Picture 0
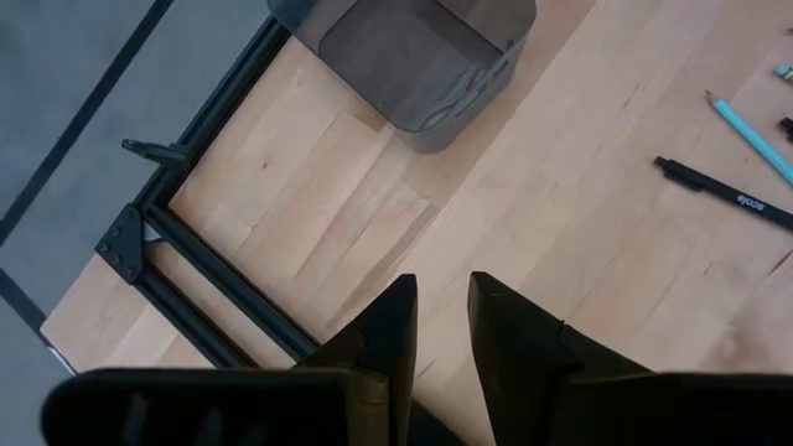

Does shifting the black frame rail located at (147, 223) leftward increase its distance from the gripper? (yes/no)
yes
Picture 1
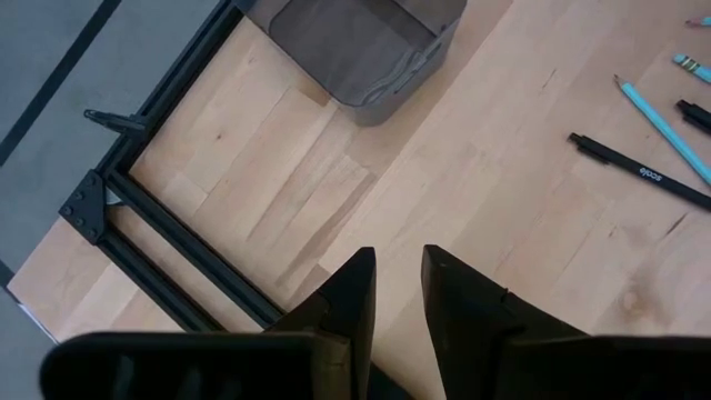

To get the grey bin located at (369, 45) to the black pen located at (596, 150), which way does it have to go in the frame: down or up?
down
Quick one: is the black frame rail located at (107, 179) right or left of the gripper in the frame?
left
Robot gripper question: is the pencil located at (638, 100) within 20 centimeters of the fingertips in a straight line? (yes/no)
no
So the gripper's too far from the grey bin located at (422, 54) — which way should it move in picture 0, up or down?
up
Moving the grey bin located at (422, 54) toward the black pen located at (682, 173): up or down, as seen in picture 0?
down
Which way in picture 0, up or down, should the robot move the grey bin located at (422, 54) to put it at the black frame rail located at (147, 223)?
down
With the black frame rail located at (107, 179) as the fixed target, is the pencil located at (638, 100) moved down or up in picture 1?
down
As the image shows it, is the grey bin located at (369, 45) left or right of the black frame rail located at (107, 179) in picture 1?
right
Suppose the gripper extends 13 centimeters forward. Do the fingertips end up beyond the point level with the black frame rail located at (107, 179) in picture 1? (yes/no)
no
